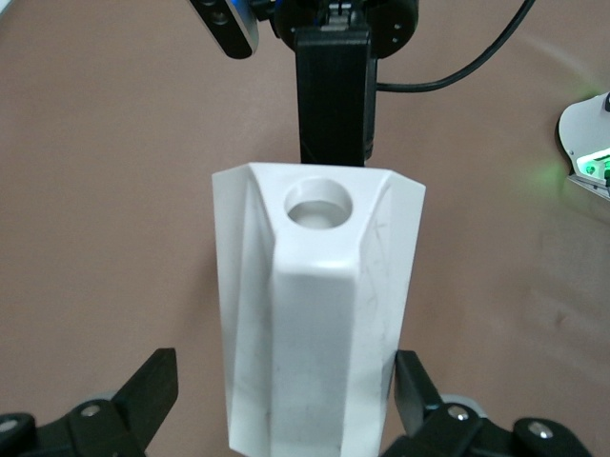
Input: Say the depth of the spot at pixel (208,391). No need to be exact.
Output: 52 centimeters
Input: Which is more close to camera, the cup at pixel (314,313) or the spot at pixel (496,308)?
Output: the cup at pixel (314,313)
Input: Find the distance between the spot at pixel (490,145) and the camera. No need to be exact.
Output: 70 centimeters
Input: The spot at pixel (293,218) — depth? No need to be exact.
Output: 11 centimeters
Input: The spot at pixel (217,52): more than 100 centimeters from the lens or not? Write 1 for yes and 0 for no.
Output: 0
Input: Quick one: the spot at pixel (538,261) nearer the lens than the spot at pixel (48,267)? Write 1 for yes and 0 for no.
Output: 0
